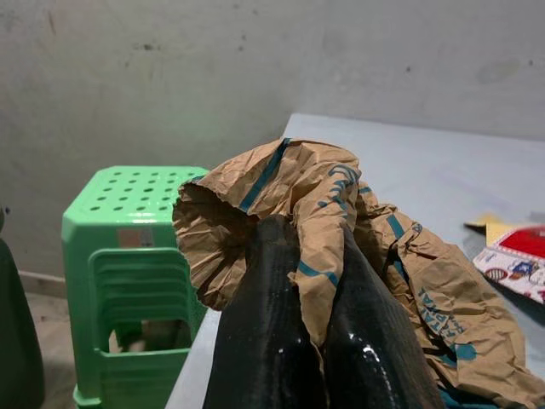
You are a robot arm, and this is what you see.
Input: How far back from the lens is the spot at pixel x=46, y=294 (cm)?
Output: 115.1 cm.
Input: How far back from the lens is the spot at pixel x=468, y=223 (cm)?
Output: 35.4 cm.
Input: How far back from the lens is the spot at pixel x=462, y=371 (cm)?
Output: 7.6 cm.
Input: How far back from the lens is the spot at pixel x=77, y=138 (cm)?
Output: 88.6 cm.
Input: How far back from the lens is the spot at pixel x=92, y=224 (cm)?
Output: 56.0 cm.
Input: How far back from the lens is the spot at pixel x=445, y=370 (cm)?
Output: 8.0 cm.
